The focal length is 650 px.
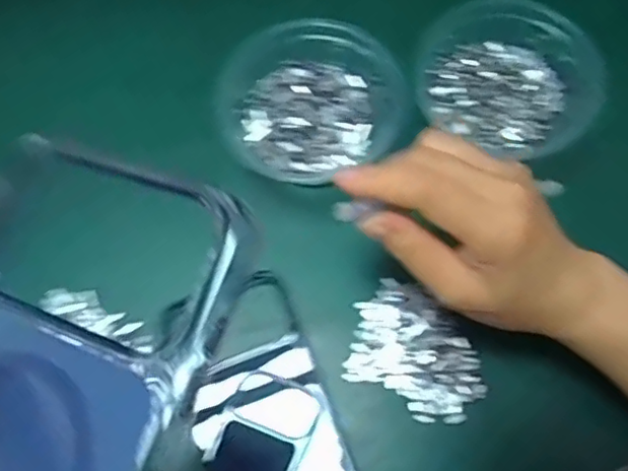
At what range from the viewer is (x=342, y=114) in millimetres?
430

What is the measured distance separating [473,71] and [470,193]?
0.555 feet

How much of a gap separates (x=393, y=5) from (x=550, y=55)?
30.4 centimetres

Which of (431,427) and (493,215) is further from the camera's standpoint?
(431,427)

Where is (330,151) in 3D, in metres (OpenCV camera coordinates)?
(0.011, -0.055, 0.432)

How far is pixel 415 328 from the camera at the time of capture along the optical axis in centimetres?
39.9

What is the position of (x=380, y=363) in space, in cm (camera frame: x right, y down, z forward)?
(4.0, 7.7, 39.3)

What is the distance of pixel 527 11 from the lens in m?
0.420

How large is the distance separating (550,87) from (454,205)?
0.624ft

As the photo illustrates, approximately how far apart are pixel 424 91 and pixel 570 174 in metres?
0.297

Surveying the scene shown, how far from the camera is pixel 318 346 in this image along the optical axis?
398 mm

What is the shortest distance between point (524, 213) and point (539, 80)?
0.586 ft

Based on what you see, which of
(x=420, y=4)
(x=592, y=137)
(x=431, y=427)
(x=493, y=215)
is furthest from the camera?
(x=420, y=4)

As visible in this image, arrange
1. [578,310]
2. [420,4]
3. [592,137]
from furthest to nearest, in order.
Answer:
[420,4], [592,137], [578,310]

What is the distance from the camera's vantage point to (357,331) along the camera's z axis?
0.399 meters

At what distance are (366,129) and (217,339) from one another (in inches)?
6.55

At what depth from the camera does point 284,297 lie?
409mm

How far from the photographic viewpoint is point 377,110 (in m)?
0.430

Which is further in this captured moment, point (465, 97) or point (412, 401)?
point (465, 97)

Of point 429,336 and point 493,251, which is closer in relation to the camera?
point 493,251

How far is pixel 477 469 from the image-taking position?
0.378 metres

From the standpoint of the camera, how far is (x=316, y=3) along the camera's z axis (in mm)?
730

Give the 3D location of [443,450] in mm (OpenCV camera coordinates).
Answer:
(76, 125, 380)
